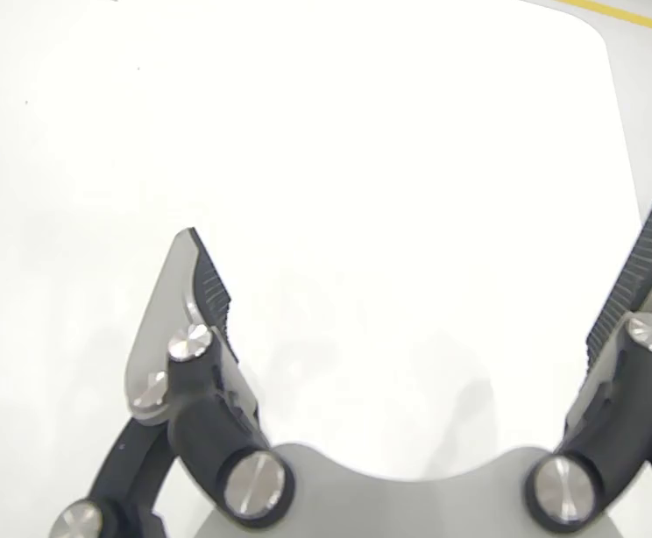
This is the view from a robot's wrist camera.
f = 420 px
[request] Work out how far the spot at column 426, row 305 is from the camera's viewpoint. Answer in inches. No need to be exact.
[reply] The spot at column 426, row 305 sits about 10 inches away.
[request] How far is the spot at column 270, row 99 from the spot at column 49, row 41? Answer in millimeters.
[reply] Just about 195 millimeters.
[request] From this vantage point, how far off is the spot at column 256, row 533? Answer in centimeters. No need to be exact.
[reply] That's 6 centimeters.
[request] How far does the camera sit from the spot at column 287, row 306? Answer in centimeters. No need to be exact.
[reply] Approximately 25 centimeters.
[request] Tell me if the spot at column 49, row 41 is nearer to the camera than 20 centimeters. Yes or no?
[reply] No
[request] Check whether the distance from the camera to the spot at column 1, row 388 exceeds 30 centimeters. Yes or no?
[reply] No
